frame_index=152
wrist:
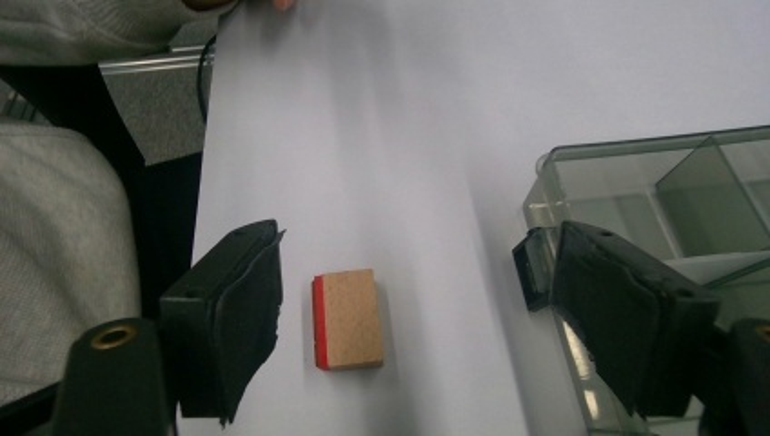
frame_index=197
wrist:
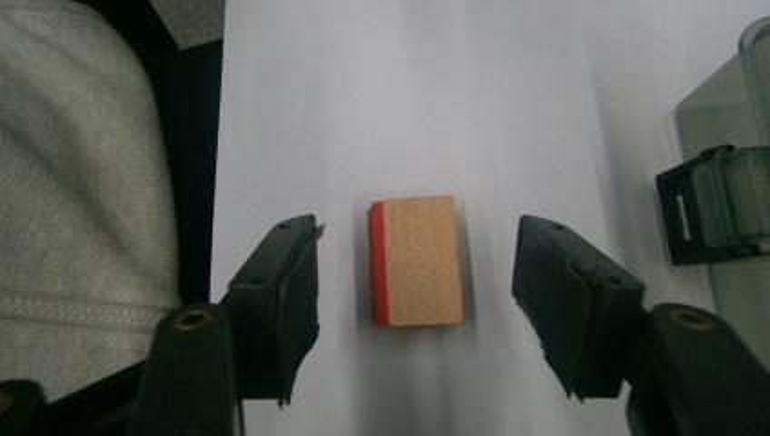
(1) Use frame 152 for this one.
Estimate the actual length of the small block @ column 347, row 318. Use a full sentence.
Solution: The true length of the small block @ column 347, row 318, not its pixel size, is 35 mm.
